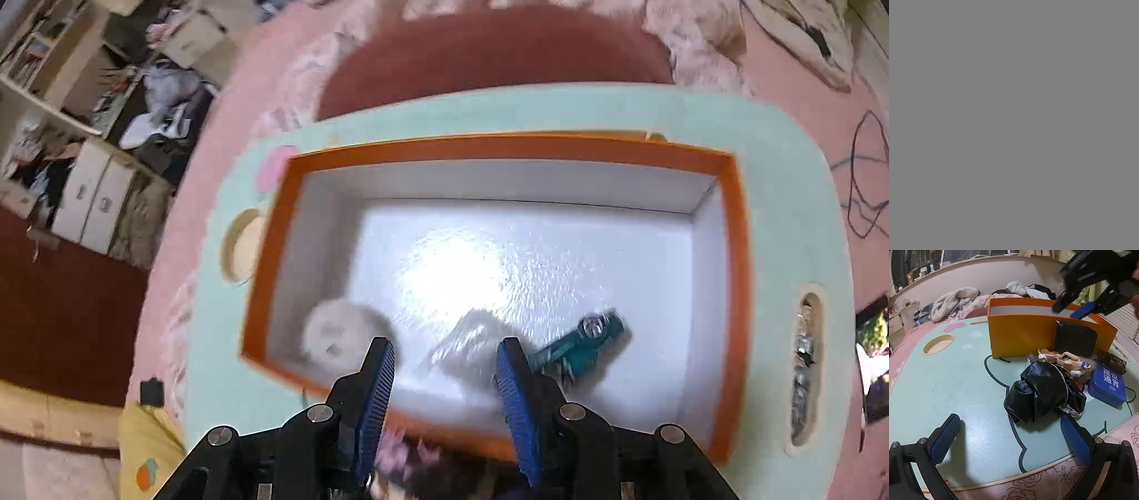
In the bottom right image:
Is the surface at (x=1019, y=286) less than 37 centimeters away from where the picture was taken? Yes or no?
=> No.
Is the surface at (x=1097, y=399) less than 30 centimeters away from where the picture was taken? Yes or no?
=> Yes.
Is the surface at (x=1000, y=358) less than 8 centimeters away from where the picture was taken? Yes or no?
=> No.
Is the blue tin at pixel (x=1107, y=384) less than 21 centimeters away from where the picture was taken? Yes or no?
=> Yes.
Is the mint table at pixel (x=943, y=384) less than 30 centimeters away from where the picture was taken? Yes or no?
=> Yes.
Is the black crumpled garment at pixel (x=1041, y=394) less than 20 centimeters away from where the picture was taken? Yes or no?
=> Yes.
